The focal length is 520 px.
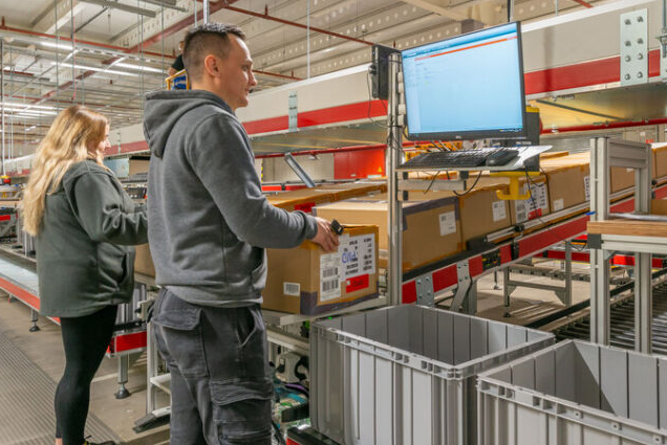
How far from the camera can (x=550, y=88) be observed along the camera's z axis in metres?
1.95

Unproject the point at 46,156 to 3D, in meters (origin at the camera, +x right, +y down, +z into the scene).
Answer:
(-1.30, -0.31, 2.63)

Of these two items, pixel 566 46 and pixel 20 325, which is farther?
pixel 20 325

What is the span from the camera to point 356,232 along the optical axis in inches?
79.7

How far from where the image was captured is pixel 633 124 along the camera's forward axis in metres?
3.27

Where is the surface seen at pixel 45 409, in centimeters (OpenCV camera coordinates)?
(-172, 114, 357)

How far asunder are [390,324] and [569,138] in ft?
6.38

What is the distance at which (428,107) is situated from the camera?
7.00ft

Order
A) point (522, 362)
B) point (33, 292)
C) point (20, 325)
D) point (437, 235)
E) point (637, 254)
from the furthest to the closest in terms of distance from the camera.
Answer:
point (20, 325), point (33, 292), point (437, 235), point (637, 254), point (522, 362)

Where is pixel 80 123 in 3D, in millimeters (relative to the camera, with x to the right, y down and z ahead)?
(-1153, -472, 2620)

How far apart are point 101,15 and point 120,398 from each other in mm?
6280

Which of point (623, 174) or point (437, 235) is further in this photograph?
point (623, 174)

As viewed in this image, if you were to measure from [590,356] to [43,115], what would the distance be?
15997 millimetres

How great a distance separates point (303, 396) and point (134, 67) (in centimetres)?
787

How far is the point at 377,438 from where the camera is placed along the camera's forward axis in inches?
62.9

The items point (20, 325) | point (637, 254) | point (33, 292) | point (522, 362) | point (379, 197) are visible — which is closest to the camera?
point (522, 362)

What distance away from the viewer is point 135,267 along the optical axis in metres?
3.22

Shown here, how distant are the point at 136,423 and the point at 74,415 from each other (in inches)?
23.9

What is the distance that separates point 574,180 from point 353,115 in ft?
4.79

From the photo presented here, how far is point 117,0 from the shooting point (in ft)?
24.0

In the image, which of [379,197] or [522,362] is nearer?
[522,362]

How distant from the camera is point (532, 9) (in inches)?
268

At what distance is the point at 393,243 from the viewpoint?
2044 millimetres
